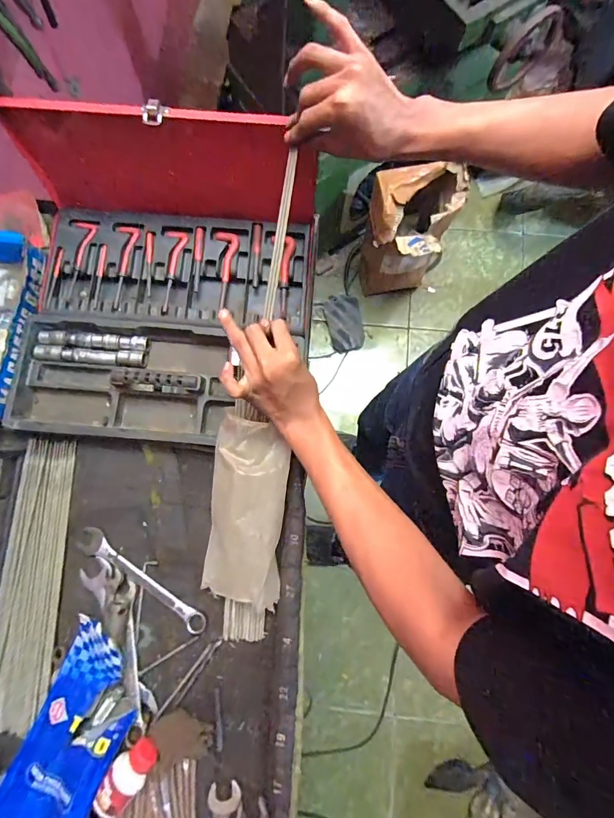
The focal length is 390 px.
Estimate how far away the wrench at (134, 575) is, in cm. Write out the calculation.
Edges: (81, 532), (203, 633)
Physical size across the line of sight ≈ 20.4 cm
Size in pixels = √((203 - 81)² + (633 - 532)²) = 158 px
Depth = focal length × physical size / size in pixels = 390 × 20.4 / 158 = 50.4 cm
